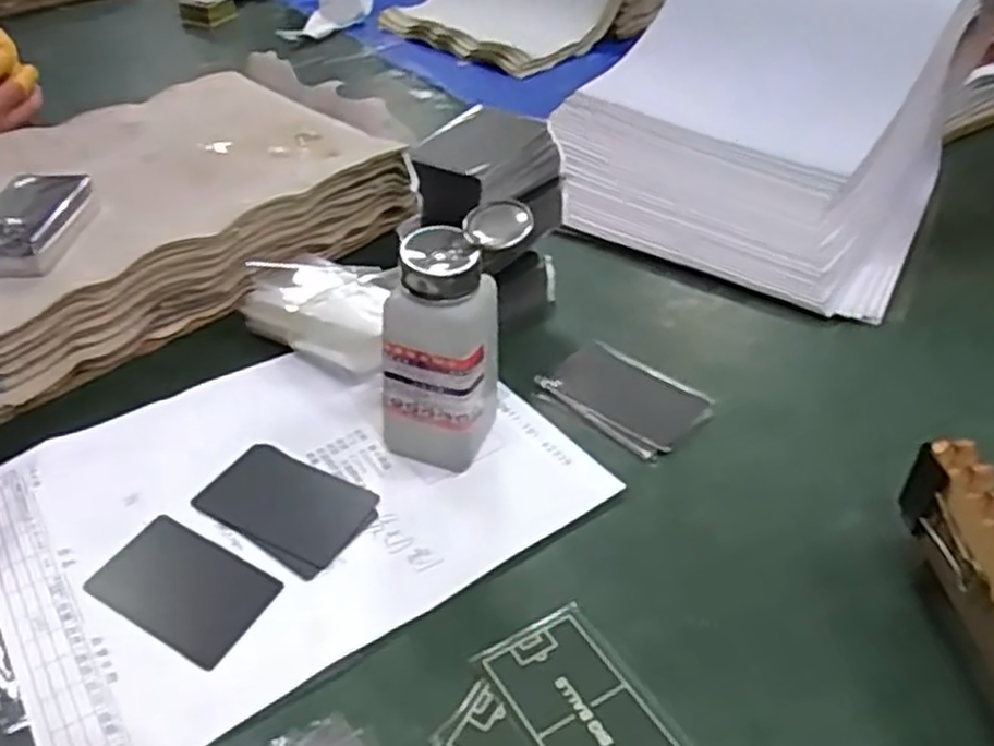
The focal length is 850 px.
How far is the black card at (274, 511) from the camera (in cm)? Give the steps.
Edge pixels: (230, 465), (350, 543)
True size ~ 7.7 cm
Size in the image = sqrt((350 - 230)**2 + (543 - 465)**2) = 143 px
Depth = focal length * true size / size in the image = 850 * 7.7 / 143 = 45.8 cm
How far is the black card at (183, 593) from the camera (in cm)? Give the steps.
Edge pixels: (123, 546), (248, 629)
True size ~ 7.3 cm
Size in the image = sqrt((248 - 123)**2 + (629 - 546)**2) = 150 px
Depth = focal length * true size / size in the image = 850 * 7.3 / 150 = 41.4 cm
